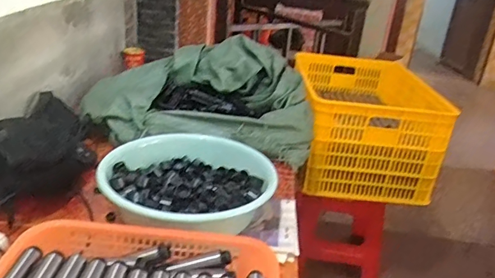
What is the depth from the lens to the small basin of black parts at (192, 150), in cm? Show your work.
Edges: (96, 170), (277, 188)
True size parallel to the image plane: about 32.4 cm
Size in the image = sqrt((277 - 96)^2 + (188 - 170)^2) = 182 px
Focal length: about 440 px
Depth = focal length * true size / size in the image = 440 * 32.4 / 182 = 78.3 cm
